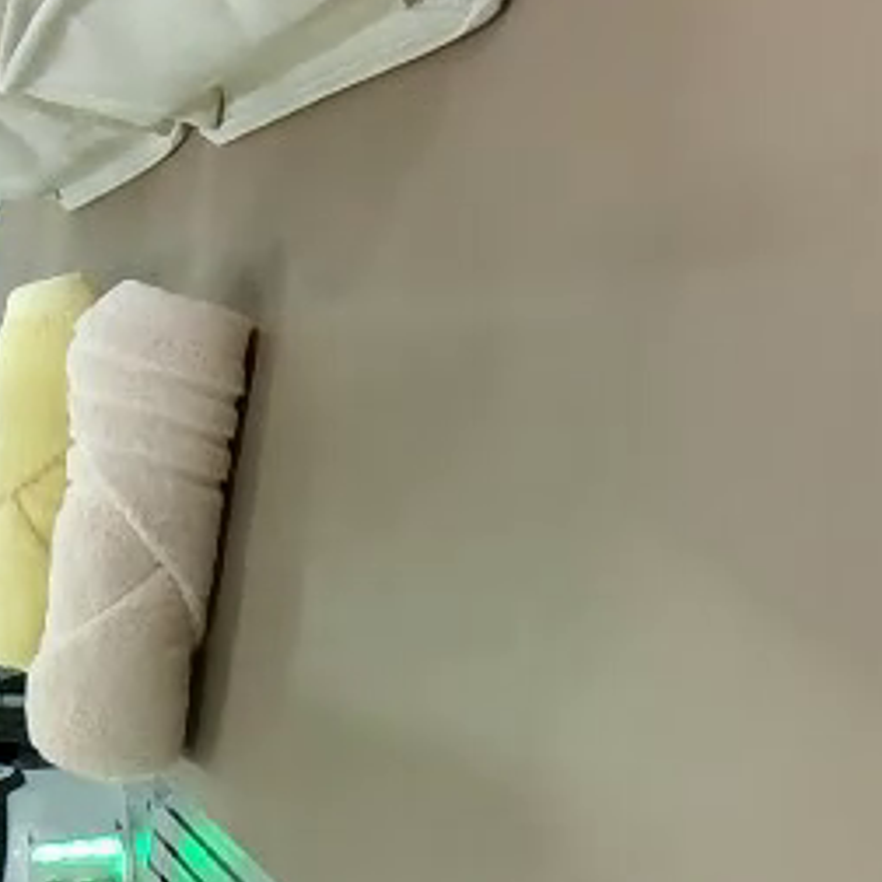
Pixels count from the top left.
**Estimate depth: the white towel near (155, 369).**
52.7 centimeters

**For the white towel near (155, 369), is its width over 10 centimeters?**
No

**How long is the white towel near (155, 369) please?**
21.1 centimeters

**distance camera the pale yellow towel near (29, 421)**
69.0 centimeters

